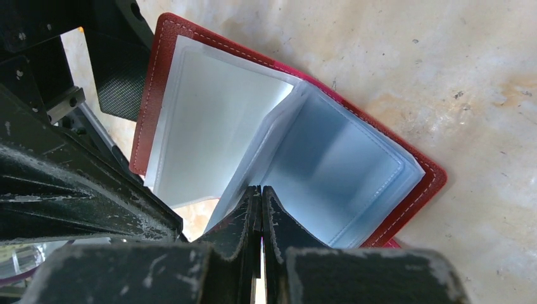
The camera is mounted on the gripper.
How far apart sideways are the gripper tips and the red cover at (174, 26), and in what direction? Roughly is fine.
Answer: 4 centimeters to the left.
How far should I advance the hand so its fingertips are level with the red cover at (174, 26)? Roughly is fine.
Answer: Approximately 5 centimeters.
